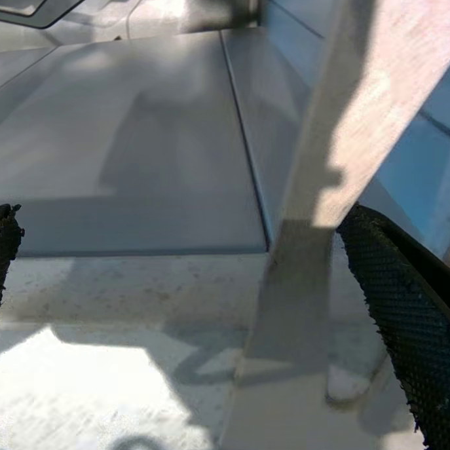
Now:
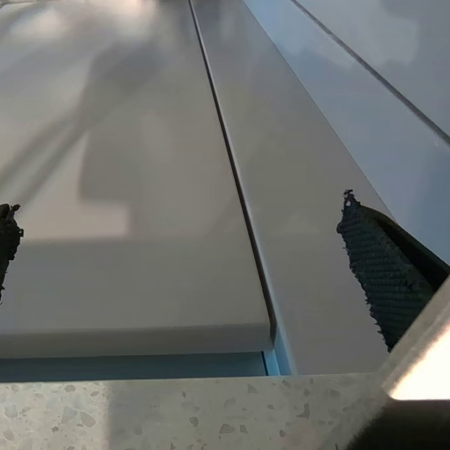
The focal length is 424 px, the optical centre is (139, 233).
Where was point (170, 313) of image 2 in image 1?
[186, 241]
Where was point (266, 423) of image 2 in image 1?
[249, 280]
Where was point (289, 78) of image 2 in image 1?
[301, 92]
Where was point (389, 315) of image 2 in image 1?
on the gripper
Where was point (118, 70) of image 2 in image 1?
[154, 90]
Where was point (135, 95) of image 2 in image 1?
[168, 107]
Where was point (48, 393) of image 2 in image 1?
[91, 265]
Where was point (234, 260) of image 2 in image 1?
[240, 209]
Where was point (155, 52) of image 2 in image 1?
[187, 77]
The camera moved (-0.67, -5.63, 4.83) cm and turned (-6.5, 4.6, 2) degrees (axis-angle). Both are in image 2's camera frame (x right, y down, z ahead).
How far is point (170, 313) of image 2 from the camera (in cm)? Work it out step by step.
Same point in image 1: (186, 241)
Lens distortion: small
Without the rotation = (186, 241) rotated by (6.5, -4.6, -2) degrees = (151, 192)
Shift in y = 192 - 313 = -121 px
Pixels from centre = 192 - 233 = -41 px
Depth = (focal length × move down - pixels from centre × move ahead) / shift = (424 × (-5.63) - (-41) × 4.83) / (-121) = (-2387.12 - (-198.03)) / (-121) = -2189.09 / (-121) = 18.1 cm
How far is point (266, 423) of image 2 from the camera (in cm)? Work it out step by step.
Same point in image 1: (249, 280)
Lens distortion: small
Without the rotation = (249, 280) rotated by (6.5, -4.6, -2) degrees = (214, 228)
Shift in y = 228 - 423 = -195 px
Pixels from centre = 228 - 233 = -5 px
Depth = (focal length × move down - pixels from centre × move ahead) / shift = (424 × (-5.63) - (-5) × 4.83) / (-195) = (-2387.12 - (-24.15)) / (-195) = -2362.97 / (-195) = 12.1 cm
